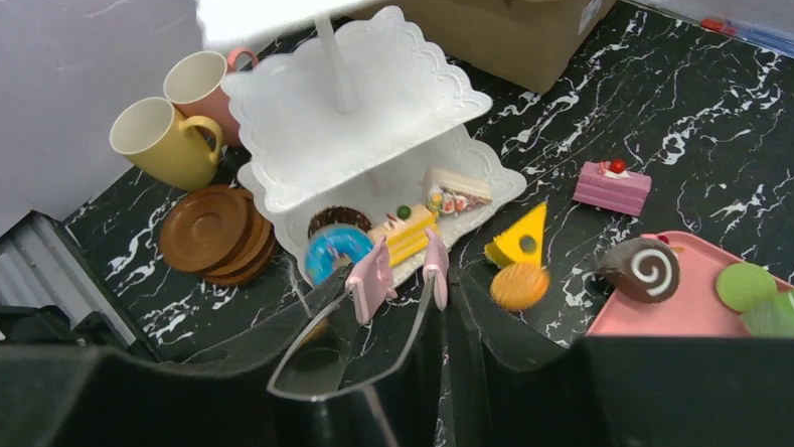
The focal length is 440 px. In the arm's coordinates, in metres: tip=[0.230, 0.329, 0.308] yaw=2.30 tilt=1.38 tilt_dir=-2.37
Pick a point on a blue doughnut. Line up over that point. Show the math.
Blue doughnut: at (339, 241)
Spot straight below the gripper: (477, 393)
Error right in the picture ≈ -0.113 m
Error up in the picture ≈ 0.130 m
Picture right, in the arm's axes = (cos(yaw), sin(yaw)) = (cos(2.30), sin(2.30)) = (-0.666, 0.746)
Picture up, in the arm's axes = (-sin(yaw), cos(yaw)) = (-0.746, -0.666)
Move = error right × picture right + error up × picture up = -0.113 × (-0.666, 0.746) + 0.130 × (-0.746, -0.666) = (-0.022, -0.171) m
Goal = tip + move = (0.230, 0.329) + (-0.022, -0.171) = (0.208, 0.158) m
Length of the move = √((-0.022)² + (-0.171)²) = 0.172 m
Lined up already (within 0.02 m)? 0.172 ≥ 0.02, so no
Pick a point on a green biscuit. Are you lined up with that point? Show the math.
Green biscuit: at (745, 286)
Spot straight below the gripper: (477, 393)
Error right in the picture ≈ 0.244 m
Error up in the picture ≈ 0.076 m
Picture right, in the arm's axes = (cos(yaw), sin(yaw)) = (cos(2.30), sin(2.30)) = (-0.666, 0.746)
Picture up, in the arm's axes = (-sin(yaw), cos(yaw)) = (-0.746, -0.666)
Move = error right × picture right + error up × picture up = 0.244 × (-0.666, 0.746) + 0.076 × (-0.746, -0.666) = (-0.219, 0.131) m
Goal = tip + move = (0.230, 0.329) + (-0.219, 0.131) = (0.011, 0.460) m
Length of the move = √((-0.219)² + 0.131²) = 0.255 m
Lined up (within 0.02 m)? 0.255 ≥ 0.02, so no
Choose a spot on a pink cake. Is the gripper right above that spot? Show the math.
Pink cake: at (611, 190)
Spot straight below the gripper: (477, 393)
Error right in the picture ≈ 0.147 m
Error up in the picture ≈ 0.175 m
Picture right, in the arm's axes = (cos(yaw), sin(yaw)) = (cos(2.30), sin(2.30)) = (-0.666, 0.746)
Picture up, in the arm's axes = (-sin(yaw), cos(yaw)) = (-0.746, -0.666)
Move = error right × picture right + error up × picture up = 0.147 × (-0.666, 0.746) + 0.175 × (-0.746, -0.666) = (-0.228, -0.007) m
Goal = tip + move = (0.230, 0.329) + (-0.228, -0.007) = (0.002, 0.322) m
Length of the move = √((-0.228)² + (-0.007)²) = 0.228 m
Lined up (within 0.02 m)? 0.228 ≥ 0.02, so no
